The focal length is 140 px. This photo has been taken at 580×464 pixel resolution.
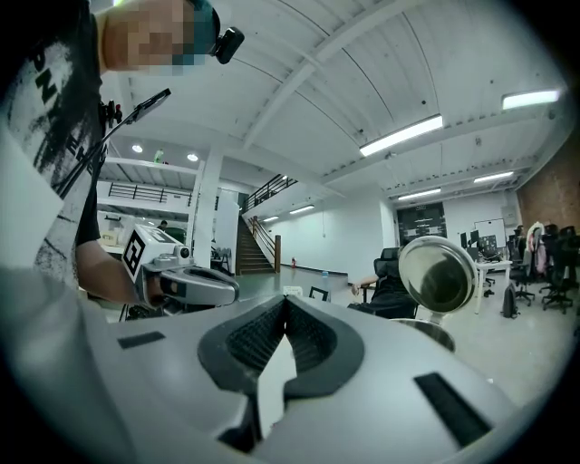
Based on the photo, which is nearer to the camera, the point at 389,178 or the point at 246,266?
the point at 389,178

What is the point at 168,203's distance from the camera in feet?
4.05

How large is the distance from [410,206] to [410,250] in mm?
5931

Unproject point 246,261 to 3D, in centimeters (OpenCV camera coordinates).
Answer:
(-134.7, 103.4, 406.2)

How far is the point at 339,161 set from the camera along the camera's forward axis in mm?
2595

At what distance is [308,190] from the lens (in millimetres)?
4006

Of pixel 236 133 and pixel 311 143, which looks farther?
pixel 311 143

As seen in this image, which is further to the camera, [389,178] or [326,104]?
[389,178]

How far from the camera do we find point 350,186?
3.63 meters

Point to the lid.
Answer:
(438,275)

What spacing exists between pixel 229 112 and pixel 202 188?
1.14 metres

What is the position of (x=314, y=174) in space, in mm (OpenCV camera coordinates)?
(614, -1296, 3120)

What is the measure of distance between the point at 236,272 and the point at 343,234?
332.6 cm

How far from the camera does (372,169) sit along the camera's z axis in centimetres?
270.4

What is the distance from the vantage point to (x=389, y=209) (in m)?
3.79

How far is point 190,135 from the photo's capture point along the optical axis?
1.54 m

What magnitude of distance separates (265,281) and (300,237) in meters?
2.40

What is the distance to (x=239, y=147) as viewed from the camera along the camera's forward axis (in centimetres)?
197.4
